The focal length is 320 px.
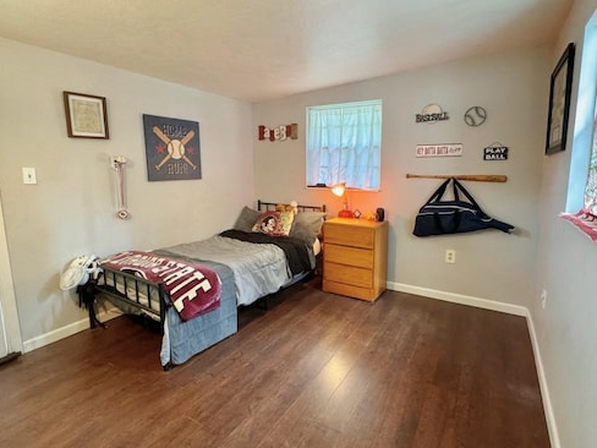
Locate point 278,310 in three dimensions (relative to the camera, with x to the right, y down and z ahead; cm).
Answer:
(-17, 77, 288)

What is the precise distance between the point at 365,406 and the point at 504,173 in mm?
2144

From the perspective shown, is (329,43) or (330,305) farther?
(330,305)

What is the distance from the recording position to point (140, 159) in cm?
282

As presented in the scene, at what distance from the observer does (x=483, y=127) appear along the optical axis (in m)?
2.61

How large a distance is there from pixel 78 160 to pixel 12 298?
1.03 metres

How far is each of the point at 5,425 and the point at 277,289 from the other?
1.78 m

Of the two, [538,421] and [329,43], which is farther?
[329,43]

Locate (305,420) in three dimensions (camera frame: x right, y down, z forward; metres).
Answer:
(0.04, 1.00, 1.65)

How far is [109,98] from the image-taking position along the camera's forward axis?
2563 mm

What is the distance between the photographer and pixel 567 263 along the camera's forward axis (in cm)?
153

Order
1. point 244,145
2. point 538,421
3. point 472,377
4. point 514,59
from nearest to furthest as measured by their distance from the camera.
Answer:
point 538,421, point 472,377, point 514,59, point 244,145

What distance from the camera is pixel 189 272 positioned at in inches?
85.3

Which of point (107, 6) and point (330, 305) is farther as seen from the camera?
point (330, 305)

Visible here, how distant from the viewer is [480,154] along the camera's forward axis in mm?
2653

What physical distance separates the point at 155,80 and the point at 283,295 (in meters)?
2.34

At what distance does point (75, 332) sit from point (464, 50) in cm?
373

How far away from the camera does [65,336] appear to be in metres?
2.47

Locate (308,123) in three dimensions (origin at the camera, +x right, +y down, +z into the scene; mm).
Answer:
(125, -1136, 3500)

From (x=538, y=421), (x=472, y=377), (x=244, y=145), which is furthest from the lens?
(x=244, y=145)

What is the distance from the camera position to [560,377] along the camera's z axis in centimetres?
144

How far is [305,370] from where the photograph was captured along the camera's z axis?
204 cm

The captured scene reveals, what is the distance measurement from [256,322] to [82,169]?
1800 millimetres
